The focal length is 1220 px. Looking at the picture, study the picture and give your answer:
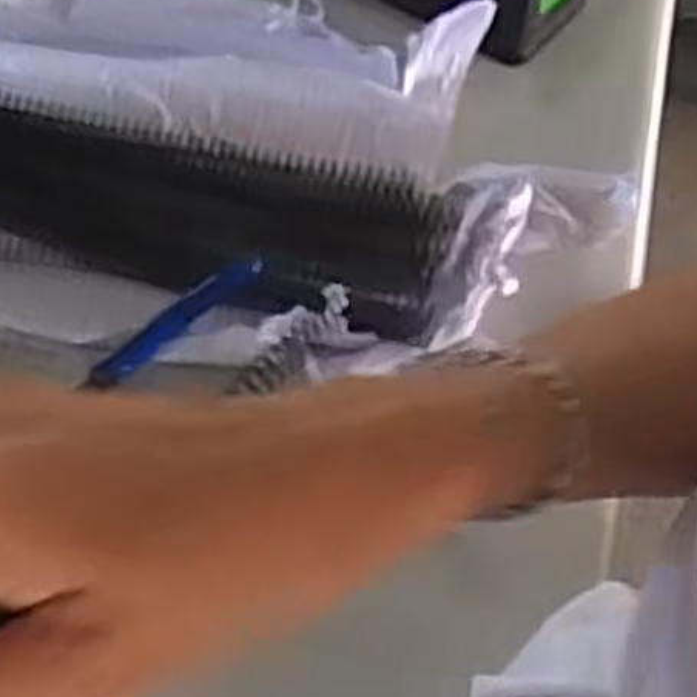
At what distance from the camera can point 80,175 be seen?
62.4cm

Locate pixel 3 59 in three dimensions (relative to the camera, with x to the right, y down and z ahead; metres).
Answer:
(-0.189, -0.158, 0.649)

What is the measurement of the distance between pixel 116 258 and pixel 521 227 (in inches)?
7.95

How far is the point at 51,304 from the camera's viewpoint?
59.0 cm

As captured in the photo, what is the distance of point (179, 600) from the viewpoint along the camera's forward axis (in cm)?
23.6

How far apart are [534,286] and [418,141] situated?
105mm

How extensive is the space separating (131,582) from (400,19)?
21.23 inches

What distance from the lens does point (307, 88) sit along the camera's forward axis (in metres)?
0.654

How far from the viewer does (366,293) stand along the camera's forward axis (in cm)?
59.1

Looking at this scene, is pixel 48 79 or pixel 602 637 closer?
pixel 602 637

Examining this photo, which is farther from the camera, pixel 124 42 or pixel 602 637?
pixel 124 42

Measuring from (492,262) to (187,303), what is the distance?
0.147 meters

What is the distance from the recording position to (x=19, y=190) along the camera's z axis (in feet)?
2.031

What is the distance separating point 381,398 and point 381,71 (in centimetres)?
41.5

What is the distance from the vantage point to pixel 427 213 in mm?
627

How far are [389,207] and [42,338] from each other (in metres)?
0.186

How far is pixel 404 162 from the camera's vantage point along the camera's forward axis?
2.128ft

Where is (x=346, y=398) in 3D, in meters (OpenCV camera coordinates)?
(-0.001, 0.011, 0.271)

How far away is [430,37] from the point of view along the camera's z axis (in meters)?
0.655

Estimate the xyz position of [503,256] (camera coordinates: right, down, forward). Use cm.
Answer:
(7.6, -4.5, 59.6)
